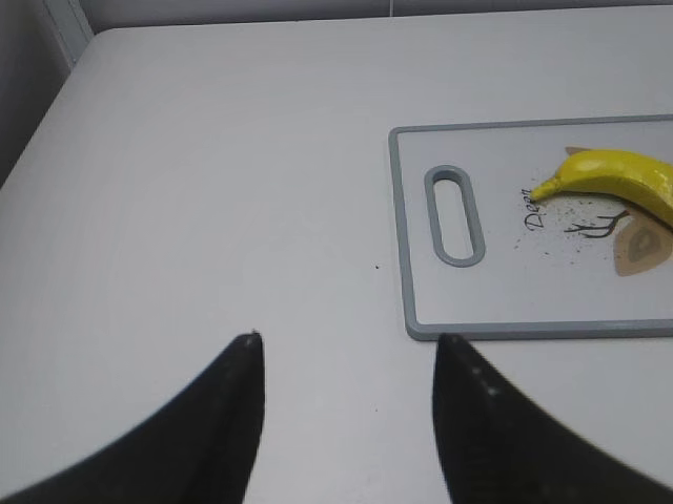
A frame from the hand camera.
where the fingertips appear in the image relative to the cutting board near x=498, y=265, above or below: Below.
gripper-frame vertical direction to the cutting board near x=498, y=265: Down.
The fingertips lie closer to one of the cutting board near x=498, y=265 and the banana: the cutting board.
